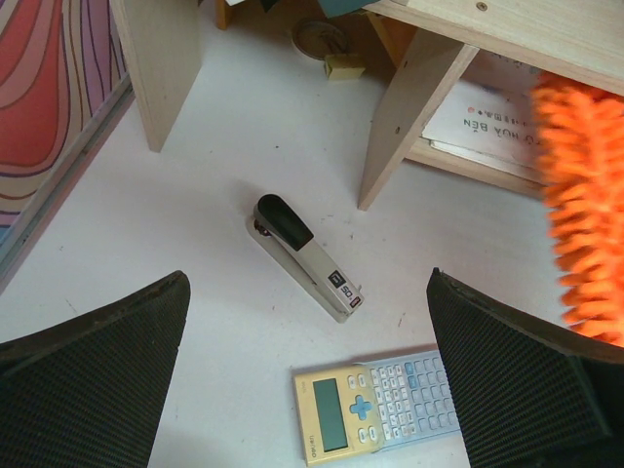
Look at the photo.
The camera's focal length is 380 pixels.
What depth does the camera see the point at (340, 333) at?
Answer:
I'd say 398 millimeters.
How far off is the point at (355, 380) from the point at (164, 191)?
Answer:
Straight line: 285 millimeters.
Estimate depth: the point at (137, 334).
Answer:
That's 105 millimeters.
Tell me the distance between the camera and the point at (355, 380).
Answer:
Maybe 367 millimeters.
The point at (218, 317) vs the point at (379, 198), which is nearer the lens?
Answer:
The point at (218, 317) is closest.
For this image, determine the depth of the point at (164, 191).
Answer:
The camera is 425 millimeters from the point at (164, 191).
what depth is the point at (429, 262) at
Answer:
Looks like 457 millimeters.
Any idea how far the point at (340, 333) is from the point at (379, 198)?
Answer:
Around 178 millimeters.
